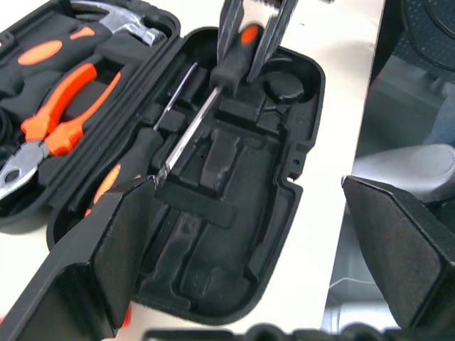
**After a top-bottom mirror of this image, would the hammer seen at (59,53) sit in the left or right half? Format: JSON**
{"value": "left"}

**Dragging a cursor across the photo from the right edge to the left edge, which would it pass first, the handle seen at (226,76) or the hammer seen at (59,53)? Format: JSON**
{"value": "the handle"}

